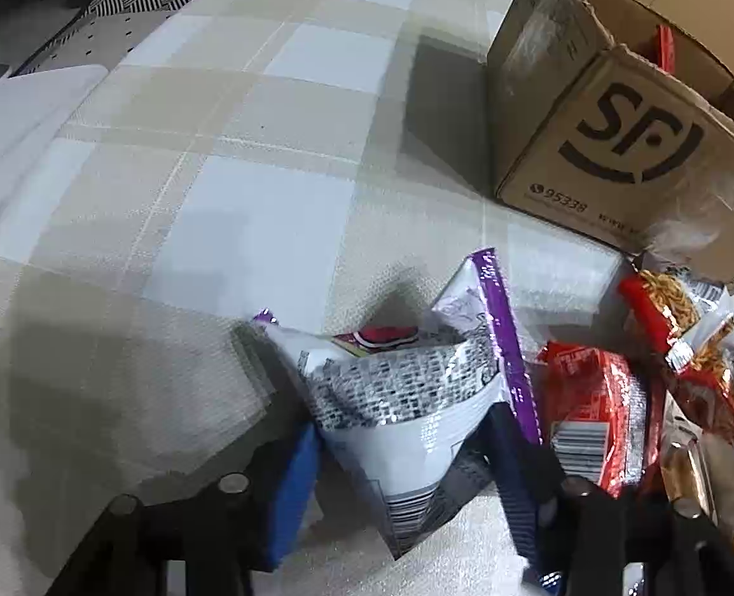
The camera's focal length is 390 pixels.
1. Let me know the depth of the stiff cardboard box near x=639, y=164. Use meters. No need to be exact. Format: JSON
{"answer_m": 0.13}
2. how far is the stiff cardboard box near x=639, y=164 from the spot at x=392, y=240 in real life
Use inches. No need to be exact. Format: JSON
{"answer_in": 4}
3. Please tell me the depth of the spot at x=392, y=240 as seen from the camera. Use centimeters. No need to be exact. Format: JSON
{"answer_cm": 16}
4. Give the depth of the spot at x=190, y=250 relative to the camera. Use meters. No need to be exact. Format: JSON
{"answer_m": 0.15}
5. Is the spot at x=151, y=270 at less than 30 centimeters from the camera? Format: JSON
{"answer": true}
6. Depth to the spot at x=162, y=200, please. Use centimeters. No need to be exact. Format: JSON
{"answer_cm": 15}
